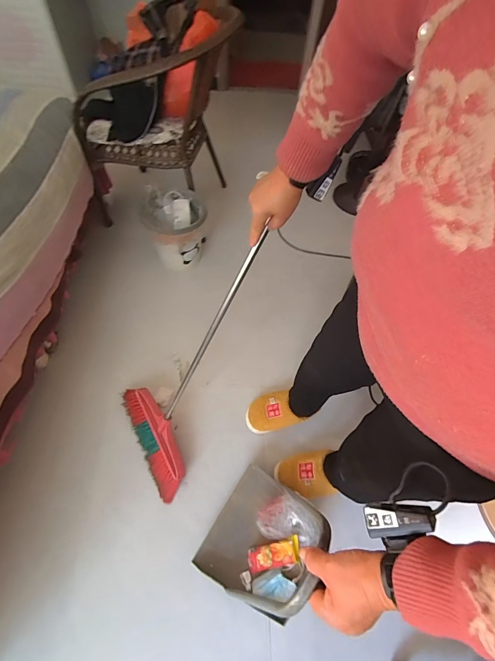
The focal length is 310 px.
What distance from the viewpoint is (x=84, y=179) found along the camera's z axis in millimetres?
1248

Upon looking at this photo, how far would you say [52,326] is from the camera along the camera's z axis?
3.953 feet

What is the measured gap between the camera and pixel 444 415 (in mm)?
226

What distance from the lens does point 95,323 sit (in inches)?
52.30

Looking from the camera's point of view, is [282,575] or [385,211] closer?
[385,211]

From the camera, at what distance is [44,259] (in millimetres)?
992

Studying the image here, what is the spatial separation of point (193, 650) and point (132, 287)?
1.268 meters

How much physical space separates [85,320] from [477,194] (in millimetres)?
1396

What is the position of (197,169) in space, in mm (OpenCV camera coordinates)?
(-256, -829, 1611)

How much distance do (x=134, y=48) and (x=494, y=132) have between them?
1.687 m

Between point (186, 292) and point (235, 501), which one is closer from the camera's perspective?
point (235, 501)

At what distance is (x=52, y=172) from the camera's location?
42.25 inches

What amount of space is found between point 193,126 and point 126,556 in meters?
1.615

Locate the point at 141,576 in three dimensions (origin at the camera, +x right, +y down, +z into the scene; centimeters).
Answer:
(-30.0, 69.8, 88.7)

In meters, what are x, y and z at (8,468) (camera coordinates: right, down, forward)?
(-0.710, 0.411, 0.930)

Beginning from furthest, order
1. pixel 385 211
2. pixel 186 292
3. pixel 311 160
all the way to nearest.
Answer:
pixel 186 292
pixel 311 160
pixel 385 211

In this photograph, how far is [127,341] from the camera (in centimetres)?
137.4

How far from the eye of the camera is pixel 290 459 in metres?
1.018

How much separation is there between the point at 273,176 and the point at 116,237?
4.384 feet

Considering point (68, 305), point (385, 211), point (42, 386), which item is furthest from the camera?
point (68, 305)

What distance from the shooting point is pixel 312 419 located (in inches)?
44.33

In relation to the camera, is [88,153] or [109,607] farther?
[88,153]

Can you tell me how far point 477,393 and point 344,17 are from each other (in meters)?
0.379
